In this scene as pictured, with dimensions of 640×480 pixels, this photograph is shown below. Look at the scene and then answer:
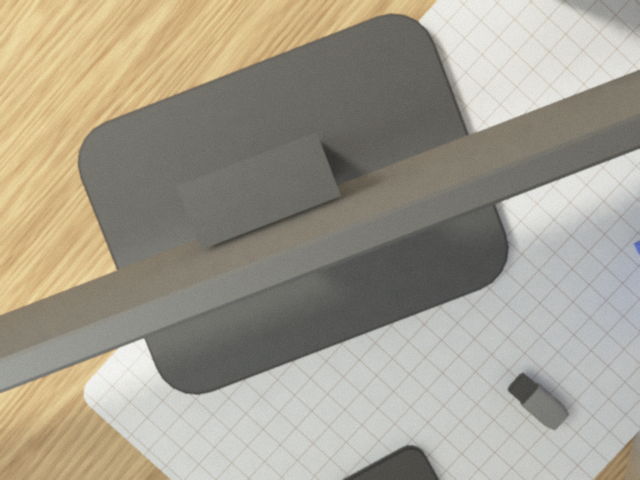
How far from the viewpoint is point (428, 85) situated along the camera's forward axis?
729 millimetres

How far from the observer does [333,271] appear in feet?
2.418

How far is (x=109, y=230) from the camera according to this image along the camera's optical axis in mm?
736

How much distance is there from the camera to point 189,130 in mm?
732

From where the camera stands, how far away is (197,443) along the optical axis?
75.4 cm

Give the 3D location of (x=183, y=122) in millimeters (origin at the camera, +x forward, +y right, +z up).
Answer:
(731, -79, 68)

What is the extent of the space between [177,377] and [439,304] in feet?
0.523

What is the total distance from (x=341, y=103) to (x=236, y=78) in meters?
0.062

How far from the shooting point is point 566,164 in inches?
11.97

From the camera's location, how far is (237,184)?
46.4 cm

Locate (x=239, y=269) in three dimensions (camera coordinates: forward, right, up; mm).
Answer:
(306, -20, -7)

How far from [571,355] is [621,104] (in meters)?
0.392

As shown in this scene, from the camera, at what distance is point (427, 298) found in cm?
73.8

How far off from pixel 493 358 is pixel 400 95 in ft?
0.542

